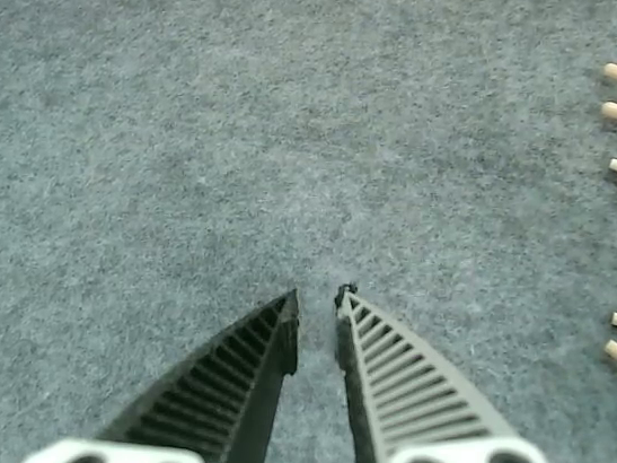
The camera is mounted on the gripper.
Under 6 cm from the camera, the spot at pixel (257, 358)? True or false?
false
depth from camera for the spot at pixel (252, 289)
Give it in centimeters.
21.1
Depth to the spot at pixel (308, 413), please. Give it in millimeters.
183
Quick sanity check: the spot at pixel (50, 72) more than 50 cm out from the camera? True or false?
false
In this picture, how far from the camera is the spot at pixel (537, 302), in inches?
7.1
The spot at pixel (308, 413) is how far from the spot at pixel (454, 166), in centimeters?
11.5
